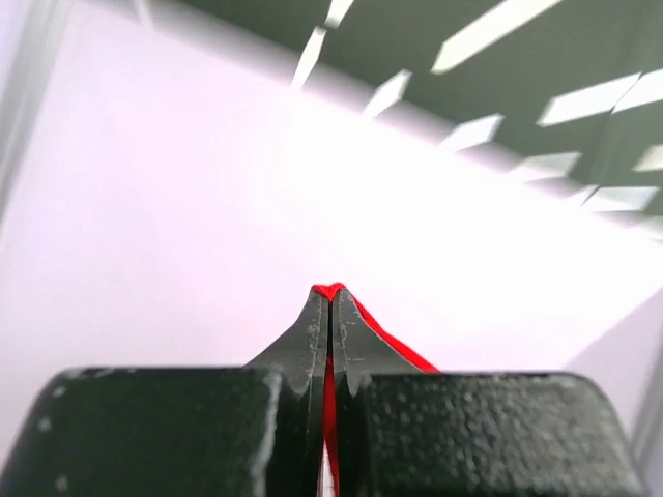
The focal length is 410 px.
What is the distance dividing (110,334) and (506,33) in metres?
0.742

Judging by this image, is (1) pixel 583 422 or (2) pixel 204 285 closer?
(1) pixel 583 422

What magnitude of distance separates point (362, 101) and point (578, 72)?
40.3 centimetres

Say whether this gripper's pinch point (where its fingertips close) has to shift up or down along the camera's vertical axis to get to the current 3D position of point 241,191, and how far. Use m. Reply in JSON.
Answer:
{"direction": "up", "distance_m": 0.093}

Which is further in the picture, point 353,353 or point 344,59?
point 344,59

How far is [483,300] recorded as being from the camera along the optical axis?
667 mm

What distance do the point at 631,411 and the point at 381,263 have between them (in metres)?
0.604

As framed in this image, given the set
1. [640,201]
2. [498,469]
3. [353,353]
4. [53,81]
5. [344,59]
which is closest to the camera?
[498,469]

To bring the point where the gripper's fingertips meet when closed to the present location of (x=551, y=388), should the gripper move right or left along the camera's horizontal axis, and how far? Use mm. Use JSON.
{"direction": "right", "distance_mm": 20}

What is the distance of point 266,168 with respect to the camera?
559 mm

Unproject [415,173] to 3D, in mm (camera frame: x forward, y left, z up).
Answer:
(618, -124, 111)

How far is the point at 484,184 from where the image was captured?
25.71 inches

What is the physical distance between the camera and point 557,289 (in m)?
0.704

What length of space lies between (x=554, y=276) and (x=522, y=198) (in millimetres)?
153

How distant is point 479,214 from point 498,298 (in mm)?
146

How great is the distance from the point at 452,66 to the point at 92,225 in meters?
0.565

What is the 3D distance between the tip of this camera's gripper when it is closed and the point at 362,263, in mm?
459

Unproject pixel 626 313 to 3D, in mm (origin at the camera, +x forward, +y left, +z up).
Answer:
(748, -544, -126)

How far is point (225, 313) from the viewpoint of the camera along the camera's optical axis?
0.560 metres

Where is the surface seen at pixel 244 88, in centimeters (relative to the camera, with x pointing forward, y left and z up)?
(54.2, 12.0, 21.1)

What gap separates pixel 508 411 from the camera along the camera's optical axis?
0.032 metres

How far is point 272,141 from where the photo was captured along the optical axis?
1.831ft

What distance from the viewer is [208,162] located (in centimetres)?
53.7

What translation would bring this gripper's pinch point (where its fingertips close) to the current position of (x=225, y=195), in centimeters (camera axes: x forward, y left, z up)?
(39.7, 14.5, 8.7)

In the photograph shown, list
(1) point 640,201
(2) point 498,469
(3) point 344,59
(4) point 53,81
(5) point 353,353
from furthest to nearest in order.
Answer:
(1) point 640,201 → (3) point 344,59 → (4) point 53,81 → (5) point 353,353 → (2) point 498,469

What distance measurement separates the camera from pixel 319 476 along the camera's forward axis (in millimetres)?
77
